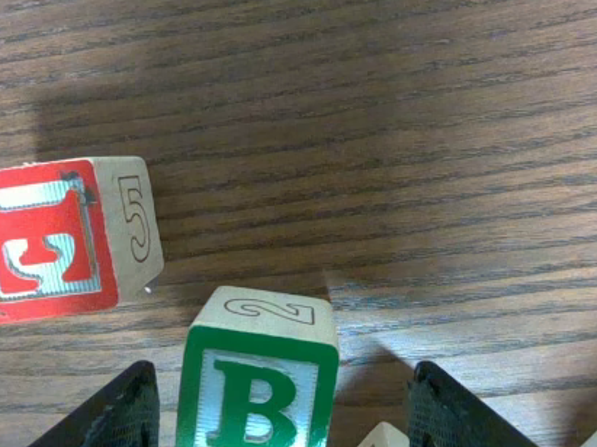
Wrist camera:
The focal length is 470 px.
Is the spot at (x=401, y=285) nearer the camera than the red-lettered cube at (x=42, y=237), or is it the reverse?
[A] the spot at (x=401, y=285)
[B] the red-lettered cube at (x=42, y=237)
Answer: B
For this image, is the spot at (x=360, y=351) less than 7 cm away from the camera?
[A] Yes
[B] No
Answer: B
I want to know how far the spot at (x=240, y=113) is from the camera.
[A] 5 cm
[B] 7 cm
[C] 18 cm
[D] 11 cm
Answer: D
